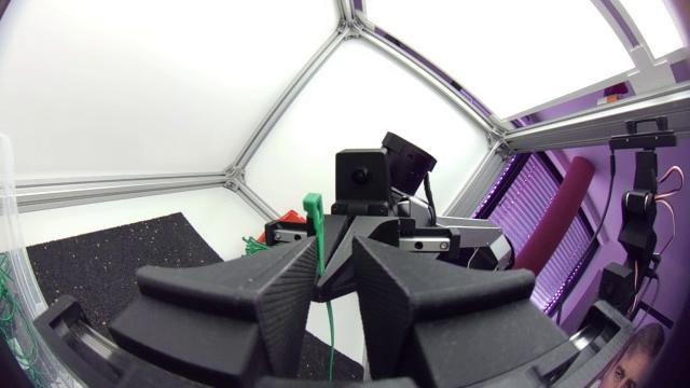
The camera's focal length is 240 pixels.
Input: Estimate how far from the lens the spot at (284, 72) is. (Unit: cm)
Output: 75.5 centimetres.
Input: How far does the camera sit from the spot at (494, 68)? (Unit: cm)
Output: 50.7 centimetres.
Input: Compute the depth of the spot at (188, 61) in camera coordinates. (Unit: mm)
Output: 400 millimetres.
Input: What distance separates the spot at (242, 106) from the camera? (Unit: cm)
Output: 69.1 centimetres.
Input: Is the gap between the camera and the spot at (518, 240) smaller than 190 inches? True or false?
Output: True.
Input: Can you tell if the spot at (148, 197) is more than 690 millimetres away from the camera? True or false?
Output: False.
